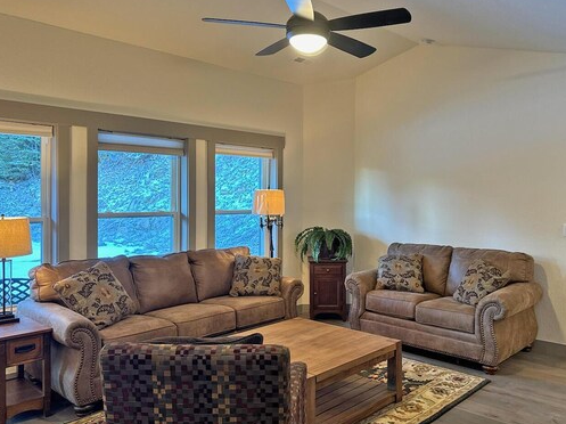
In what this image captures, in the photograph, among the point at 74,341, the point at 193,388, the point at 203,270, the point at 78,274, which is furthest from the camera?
the point at 203,270

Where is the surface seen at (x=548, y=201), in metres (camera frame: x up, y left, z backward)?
(0.10, -2.52, -4.46)

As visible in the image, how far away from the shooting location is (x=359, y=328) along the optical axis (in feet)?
16.0

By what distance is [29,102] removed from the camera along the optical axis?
4.00 m

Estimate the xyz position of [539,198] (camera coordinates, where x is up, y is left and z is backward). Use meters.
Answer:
(0.12, -2.46, -4.52)

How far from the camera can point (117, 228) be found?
15.7 ft

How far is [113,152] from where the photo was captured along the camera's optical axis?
4.68m

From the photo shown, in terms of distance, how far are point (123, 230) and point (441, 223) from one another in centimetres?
331

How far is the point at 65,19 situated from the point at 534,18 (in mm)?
3584

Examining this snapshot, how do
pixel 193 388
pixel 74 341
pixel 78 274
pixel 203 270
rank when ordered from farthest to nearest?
pixel 203 270 → pixel 78 274 → pixel 74 341 → pixel 193 388

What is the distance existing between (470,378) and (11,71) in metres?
4.36

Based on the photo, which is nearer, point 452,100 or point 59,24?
point 59,24

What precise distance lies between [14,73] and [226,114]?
82.1 inches

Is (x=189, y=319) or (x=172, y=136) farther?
(x=172, y=136)

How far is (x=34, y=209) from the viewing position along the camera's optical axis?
13.8ft

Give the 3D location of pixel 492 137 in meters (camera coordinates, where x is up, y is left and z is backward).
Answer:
(0.76, -2.15, -4.84)

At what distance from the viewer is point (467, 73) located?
5.02m

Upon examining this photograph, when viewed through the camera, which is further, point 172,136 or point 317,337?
point 172,136

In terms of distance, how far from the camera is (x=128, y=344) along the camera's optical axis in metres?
1.91

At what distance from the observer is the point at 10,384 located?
362cm

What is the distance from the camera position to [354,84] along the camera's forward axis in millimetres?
6069

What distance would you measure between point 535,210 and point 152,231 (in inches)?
150

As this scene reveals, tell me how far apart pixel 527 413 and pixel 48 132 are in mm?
4239
